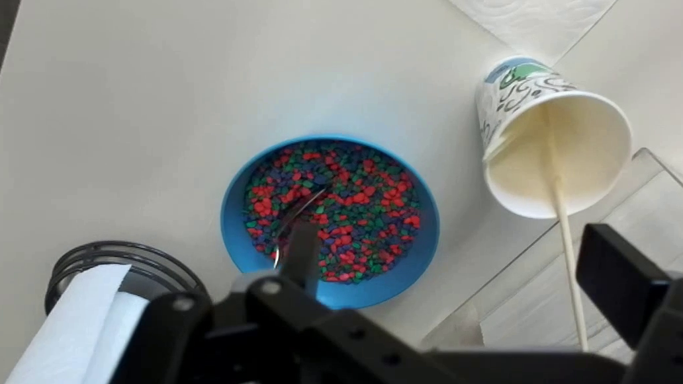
Let me check the distance from the cup at (x=501, y=104) to the spot at (x=141, y=234). Reply in plain English. -> I get 36.3 cm.
please estimate depth for the spot at (x=544, y=53)
Reply in plain English. -> 37.0 cm or so.
The cup at (x=501, y=104) is how far from the camera? Reply in plain English. -> I'd estimate 31.0 cm.
